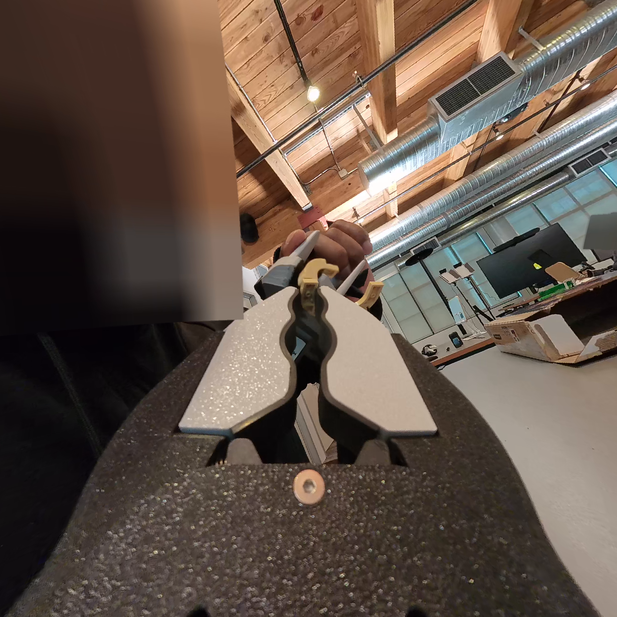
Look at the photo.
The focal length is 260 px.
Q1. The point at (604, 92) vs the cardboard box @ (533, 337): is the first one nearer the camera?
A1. No.

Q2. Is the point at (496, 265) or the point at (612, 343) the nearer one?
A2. The point at (612, 343).

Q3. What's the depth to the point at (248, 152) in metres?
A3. 2.83 meters.

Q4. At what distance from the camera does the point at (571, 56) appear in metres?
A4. 2.31 meters.

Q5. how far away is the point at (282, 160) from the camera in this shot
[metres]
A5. 2.73 meters.

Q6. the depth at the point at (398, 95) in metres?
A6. 2.97 meters.

